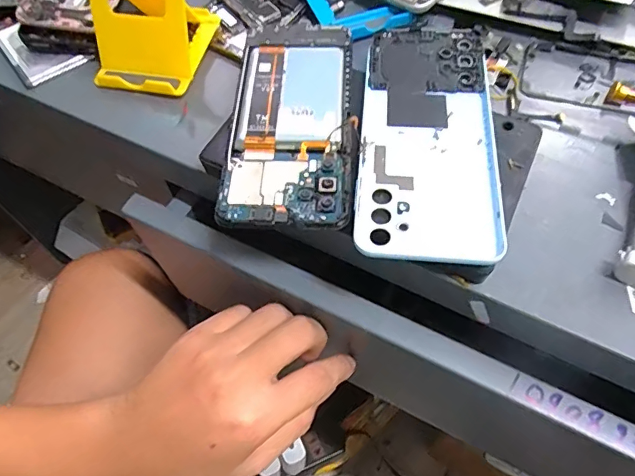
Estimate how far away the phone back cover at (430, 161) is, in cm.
28.2
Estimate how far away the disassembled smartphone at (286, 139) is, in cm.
28.9
